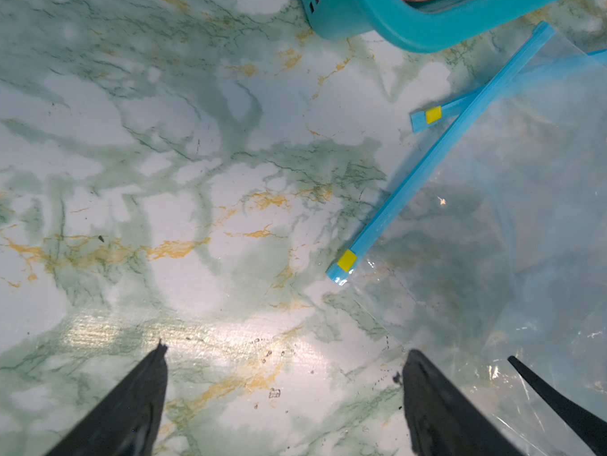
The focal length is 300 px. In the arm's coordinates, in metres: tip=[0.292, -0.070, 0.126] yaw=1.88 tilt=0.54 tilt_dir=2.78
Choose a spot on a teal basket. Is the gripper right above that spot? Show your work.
Teal basket: pixel (482, 0)
Where the gripper would land: (220, 266)
Error right in the image ≈ 0.096 m
Error up in the image ≈ 0.126 m
Image right, in the arm's axes = (cos(yaw), sin(yaw)) = (cos(1.88), sin(1.88)) = (-0.304, 0.953)
Image up, in the arm's axes = (-sin(yaw), cos(yaw)) = (-0.953, -0.304)
Move = error right × image right + error up × image up = 0.096 × (-0.304, 0.953) + 0.126 × (-0.953, -0.304) = (-0.149, 0.053) m
New position = tip + move = (0.292, -0.070) + (-0.149, 0.053) = (0.143, -0.017) m
Length of the move = √((-0.149)² + 0.053²) = 0.158 m
Lined up (within 0.02 m)? 0.158 ≥ 0.02, so no
